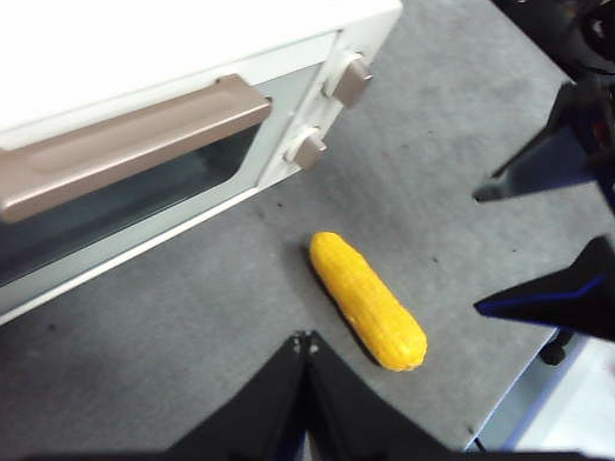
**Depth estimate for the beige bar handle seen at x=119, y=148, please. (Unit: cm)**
Approximately 21.4 centimetres

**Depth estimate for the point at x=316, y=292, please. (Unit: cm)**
Approximately 45.5 centimetres

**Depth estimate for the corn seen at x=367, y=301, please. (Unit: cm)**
Approximately 42.6 centimetres

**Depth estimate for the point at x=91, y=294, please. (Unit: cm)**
Approximately 38.1 centimetres

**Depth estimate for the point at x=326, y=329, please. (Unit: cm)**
Approximately 44.0 centimetres

